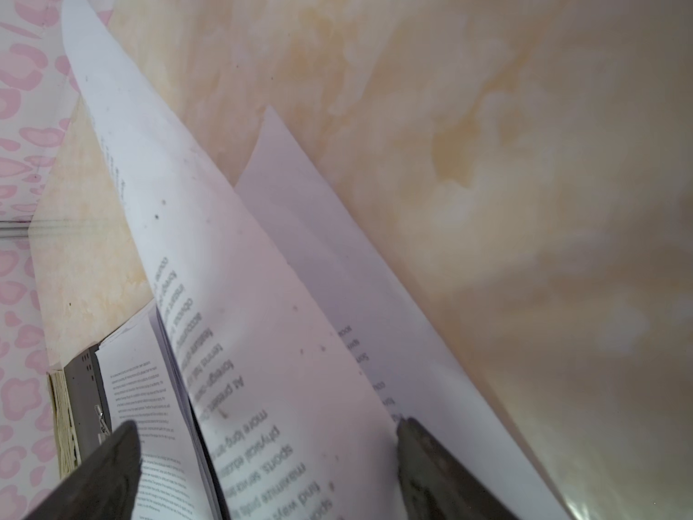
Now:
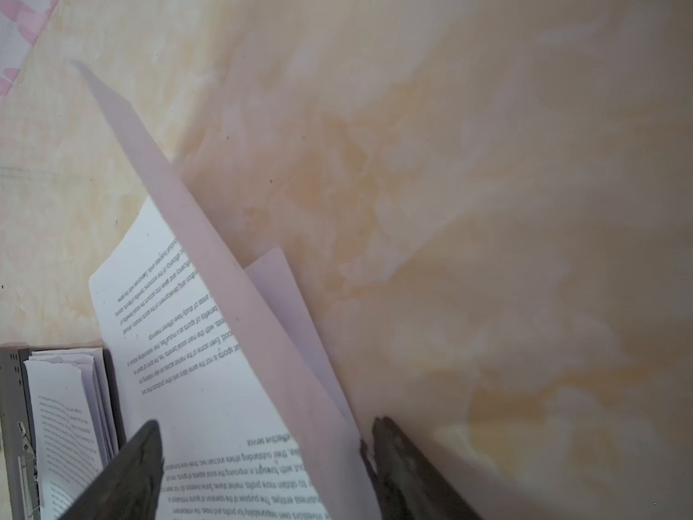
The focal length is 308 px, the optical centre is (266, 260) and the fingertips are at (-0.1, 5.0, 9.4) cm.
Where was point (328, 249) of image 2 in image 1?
[318, 102]
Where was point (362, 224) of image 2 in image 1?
[337, 69]
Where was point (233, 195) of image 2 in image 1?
[247, 105]
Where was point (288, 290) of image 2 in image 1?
[295, 151]
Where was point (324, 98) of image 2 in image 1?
out of view
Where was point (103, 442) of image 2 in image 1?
[174, 380]
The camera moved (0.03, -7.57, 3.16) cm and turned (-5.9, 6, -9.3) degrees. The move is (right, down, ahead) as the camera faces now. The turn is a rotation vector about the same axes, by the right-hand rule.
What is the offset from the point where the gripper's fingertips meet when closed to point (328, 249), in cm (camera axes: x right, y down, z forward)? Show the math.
Same point in image 1: (318, 102)
Lens distortion: small
Without the rotation = (318, 102) rotated by (5.9, -6, 9.3) degrees = (316, 71)
Disparity in y = 71 - 249 = -178 px
Pixels from centre = 71 - 260 = -189 px
Depth = (focal length * move down - pixels from centre * move ahead) / disparity = (308 * (-7.57) - (-189) * 3.16) / (-178) = (-2331.56 - (-597.24)) / (-178) = -1734.32 / (-178) = 9.7 cm
Right of the camera = (x - centre x) * depth / focal length = (328 - 266) * 9.7 / 308 = 2.0 cm
Down from the camera = (y - centre y) * depth / focal length = (249 - 260) * 9.7 / 308 = -0.3 cm
From the fingertips = (right, down, depth) - fingertips = (2.0, -0.3, 9.7) - (-0.1, 5.0, 9.4) = (2.1, -5.3, 0.3) cm
Between the fingers? no
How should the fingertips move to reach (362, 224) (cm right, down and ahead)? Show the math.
Same point in image 1: (337, 69)
Lens distortion: small
Without the rotation = (337, 69) rotated by (5.9, -6, 9.3) degrees = (341, 40)
Disparity in y = 40 - 224 = -184 px
Pixels from centre = 40 - 260 = -220 px
Depth = (focal length * move down - pixels from centre * move ahead) / disparity = (308 * (-7.57) - (-220) * 3.16) / (-184) = (-2331.56 - (-695.2)) / (-184) = -1636.36 / (-184) = 8.9 cm
Right of the camera = (x - centre x) * depth / focal length = (362 - 266) * 8.9 / 308 = 2.8 cm
Down from the camera = (y - centre y) * depth / focal length = (224 - 260) * 8.9 / 308 = -1.0 cm
From the fingertips = (right, down, depth) - fingertips = (2.8, -1.0, 8.9) - (-0.1, 5.0, 9.4) = (2.9, -6.0, -0.5) cm
Between the fingers? no
